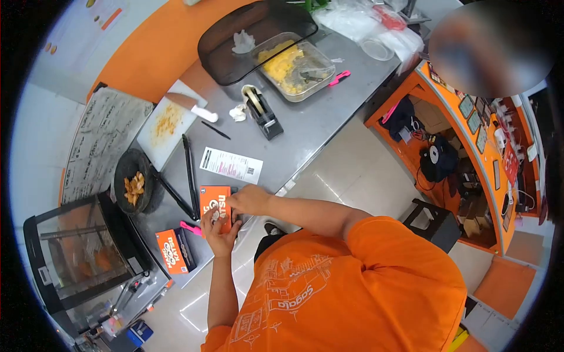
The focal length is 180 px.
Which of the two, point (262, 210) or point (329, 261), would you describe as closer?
point (329, 261)

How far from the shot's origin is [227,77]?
570mm

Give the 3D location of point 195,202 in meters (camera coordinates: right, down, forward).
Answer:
(-0.319, 0.088, 0.573)

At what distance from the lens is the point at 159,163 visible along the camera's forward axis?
0.595 m

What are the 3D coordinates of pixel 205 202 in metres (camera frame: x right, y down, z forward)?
(-0.253, 0.078, 0.524)

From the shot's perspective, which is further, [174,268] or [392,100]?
[392,100]

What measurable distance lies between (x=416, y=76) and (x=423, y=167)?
2.798ft

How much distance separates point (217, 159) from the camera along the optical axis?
58.5 cm

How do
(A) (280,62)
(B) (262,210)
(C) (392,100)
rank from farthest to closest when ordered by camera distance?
1. (C) (392,100)
2. (A) (280,62)
3. (B) (262,210)

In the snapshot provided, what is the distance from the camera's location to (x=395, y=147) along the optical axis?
1209 mm

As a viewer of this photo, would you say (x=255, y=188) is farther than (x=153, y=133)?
No

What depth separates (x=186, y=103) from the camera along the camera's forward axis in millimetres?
590

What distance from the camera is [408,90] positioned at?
68.3 cm

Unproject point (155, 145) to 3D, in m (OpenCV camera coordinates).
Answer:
(-0.542, -0.133, 0.596)

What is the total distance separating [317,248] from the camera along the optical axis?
41.2cm

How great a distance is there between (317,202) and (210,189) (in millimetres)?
320

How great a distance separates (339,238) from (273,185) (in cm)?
26.8

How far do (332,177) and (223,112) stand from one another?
0.996 metres

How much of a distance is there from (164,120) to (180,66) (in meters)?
0.308

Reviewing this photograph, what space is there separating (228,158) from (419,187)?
1.421 m

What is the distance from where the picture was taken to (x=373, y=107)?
1368 millimetres

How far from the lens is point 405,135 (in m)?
1.140

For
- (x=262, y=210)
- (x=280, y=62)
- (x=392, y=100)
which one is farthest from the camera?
(x=392, y=100)
